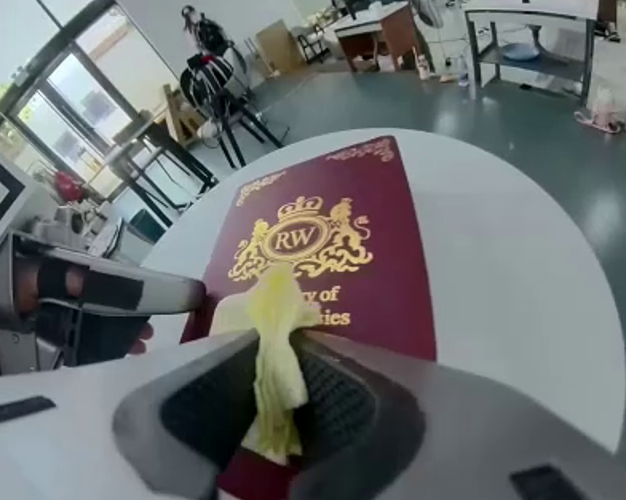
I want to know how far the spot at (x=468, y=305) is from the camera.
[A] 27.9 centimetres
[B] 13.1 centimetres
[B]

Is it the spot at (x=392, y=230) or the spot at (x=214, y=7) that's farther from the camera?
[A] the spot at (x=214, y=7)
[B] the spot at (x=392, y=230)
[A]

Could you estimate how much farther the spot at (x=178, y=87) is from the camera than the spot at (x=361, y=59)?
[A] 36.4 centimetres
[B] 11.2 centimetres
[C] 65.7 centimetres
[D] 20.2 centimetres
[C]

If I'm looking through this camera, how far away is the spot at (x=302, y=357)?
[A] 0.9 centimetres
[B] 1.8 centimetres
[C] 4.0 centimetres
[D] 8.6 centimetres
[D]

What is the depth value of the spot at (x=217, y=251)?
[A] 18.5 centimetres
[B] 37.0 centimetres
[A]

The spot at (x=214, y=7) to the spot at (x=178, y=87), how far?
[A] 367.5 centimetres
[B] 141.2 centimetres
[C] 592.8 centimetres
[D] 227.8 centimetres
[B]

